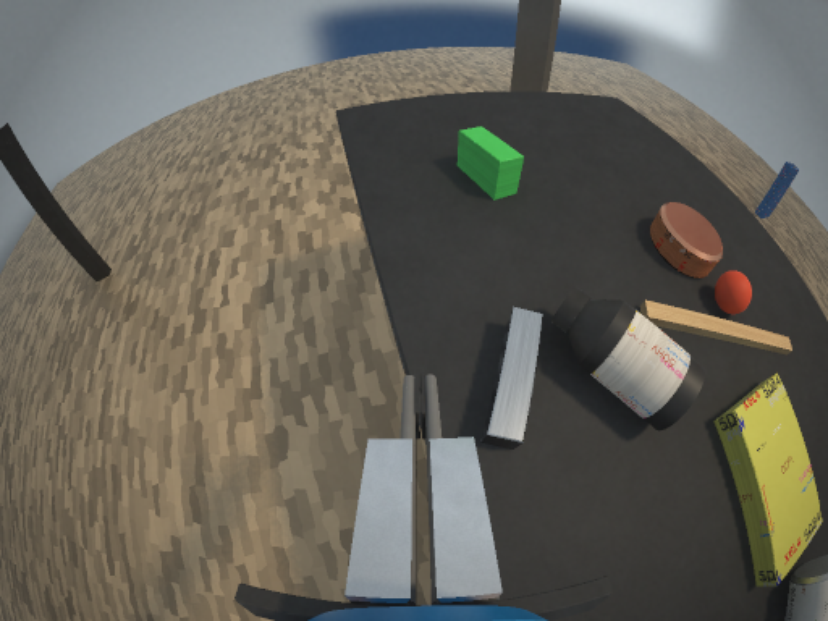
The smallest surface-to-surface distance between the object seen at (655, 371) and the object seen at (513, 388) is 0.6 cm.
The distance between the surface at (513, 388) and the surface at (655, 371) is 8.9 cm.
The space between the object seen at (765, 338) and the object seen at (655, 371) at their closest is 3.6 cm.
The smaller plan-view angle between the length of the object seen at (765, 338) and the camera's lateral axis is 13°.
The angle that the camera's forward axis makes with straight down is 33°.
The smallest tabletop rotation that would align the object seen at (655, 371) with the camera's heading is 41°.
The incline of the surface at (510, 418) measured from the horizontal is 0°.
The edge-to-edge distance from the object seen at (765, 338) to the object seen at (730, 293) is 0.8 cm.
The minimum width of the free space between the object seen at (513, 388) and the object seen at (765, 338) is 10.2 cm.
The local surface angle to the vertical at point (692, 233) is 90°.
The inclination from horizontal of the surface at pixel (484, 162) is 89°.
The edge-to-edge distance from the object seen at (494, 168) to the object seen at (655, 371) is 13.8 cm.
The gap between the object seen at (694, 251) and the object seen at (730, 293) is 1.3 cm.
